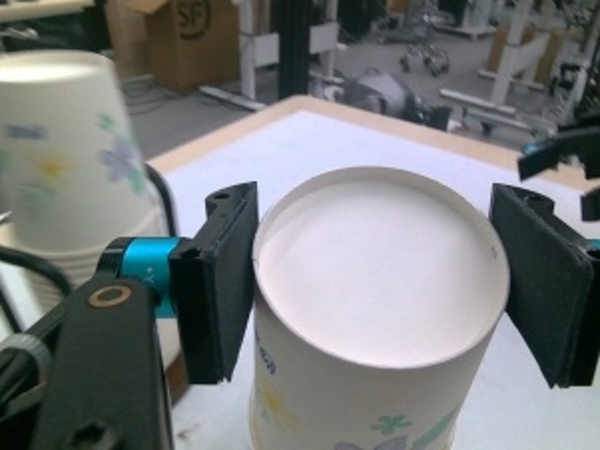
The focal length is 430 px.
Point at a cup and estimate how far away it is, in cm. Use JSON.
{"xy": [56, 130], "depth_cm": 18.1}
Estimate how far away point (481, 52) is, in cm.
402.6
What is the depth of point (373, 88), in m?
2.013
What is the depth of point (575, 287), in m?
0.073
